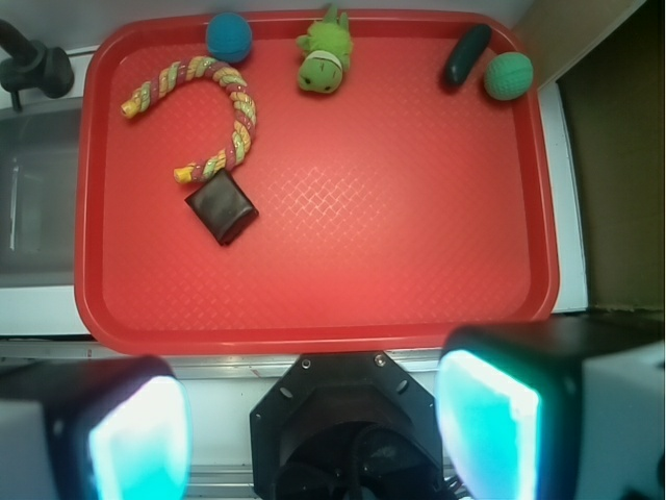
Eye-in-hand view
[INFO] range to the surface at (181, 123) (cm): 30.6
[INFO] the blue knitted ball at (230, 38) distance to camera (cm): 28.2
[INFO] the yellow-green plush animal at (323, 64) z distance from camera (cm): 28.4
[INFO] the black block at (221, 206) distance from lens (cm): 28.5
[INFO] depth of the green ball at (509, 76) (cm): 28.3
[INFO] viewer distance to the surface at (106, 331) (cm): 27.7
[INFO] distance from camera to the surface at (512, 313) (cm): 29.7
